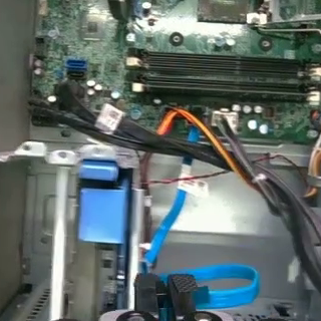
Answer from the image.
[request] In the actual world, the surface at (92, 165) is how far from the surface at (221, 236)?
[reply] around 20.0 cm
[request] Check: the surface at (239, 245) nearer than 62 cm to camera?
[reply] yes
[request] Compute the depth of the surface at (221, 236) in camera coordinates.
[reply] around 35.9 cm
